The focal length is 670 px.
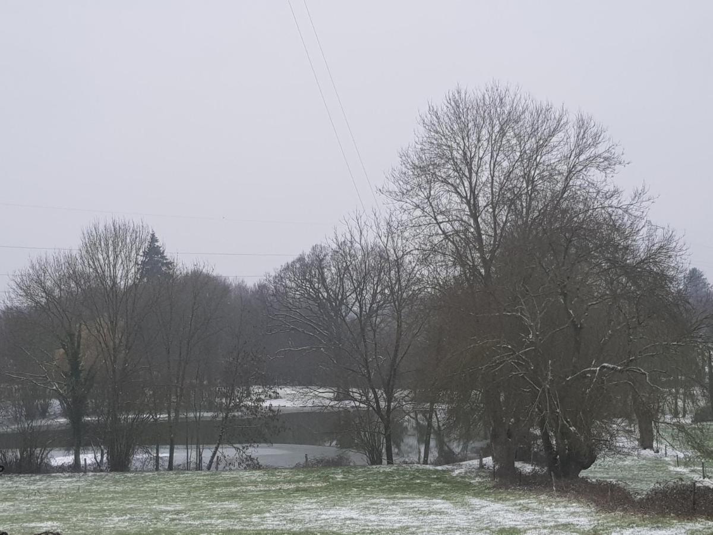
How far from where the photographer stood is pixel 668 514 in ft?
41.4

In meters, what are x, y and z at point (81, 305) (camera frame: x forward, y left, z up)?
(37.69, 15.54, -2.13)

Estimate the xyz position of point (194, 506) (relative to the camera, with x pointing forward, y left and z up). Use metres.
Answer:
(17.61, 4.28, -6.30)

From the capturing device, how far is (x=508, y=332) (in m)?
21.4

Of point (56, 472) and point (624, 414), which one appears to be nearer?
point (624, 414)

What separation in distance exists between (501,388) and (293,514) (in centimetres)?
918

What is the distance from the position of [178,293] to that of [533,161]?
24375 millimetres

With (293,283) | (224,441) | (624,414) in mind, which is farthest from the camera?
(293,283)

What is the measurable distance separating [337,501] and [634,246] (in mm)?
12654

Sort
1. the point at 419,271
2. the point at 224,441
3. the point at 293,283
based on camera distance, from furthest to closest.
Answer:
the point at 293,283 > the point at 224,441 > the point at 419,271

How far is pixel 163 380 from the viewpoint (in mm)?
38969

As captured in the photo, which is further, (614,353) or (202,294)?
(202,294)

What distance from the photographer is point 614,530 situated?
36.7 ft

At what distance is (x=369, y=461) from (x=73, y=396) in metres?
15.6

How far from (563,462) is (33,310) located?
3163cm

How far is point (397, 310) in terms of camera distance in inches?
1315

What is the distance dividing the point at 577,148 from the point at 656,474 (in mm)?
12506

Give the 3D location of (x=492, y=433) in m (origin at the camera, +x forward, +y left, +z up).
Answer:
(23.72, -4.85, -5.89)

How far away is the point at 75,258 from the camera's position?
38.4 m

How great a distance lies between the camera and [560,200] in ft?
79.8

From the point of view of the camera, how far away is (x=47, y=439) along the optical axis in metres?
31.5

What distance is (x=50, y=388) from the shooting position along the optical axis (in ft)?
112

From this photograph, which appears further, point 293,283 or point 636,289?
point 293,283
